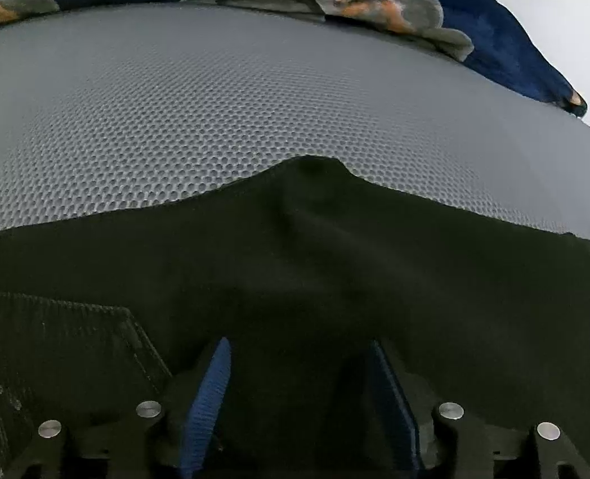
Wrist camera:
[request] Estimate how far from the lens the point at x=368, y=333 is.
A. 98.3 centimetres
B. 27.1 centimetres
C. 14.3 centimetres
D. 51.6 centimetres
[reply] C.
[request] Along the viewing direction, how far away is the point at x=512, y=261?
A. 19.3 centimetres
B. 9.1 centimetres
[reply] A.
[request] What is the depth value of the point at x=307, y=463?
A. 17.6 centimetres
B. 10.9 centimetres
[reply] B.
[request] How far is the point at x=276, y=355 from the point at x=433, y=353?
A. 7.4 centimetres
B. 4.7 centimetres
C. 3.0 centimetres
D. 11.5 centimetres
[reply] A.
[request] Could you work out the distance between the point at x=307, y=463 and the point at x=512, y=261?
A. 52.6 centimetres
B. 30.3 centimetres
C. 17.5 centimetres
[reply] C.
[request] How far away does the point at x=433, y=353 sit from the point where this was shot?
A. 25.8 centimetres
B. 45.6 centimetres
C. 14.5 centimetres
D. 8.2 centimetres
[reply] C.
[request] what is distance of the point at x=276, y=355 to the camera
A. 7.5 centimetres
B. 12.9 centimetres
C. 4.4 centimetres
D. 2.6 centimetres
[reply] B.
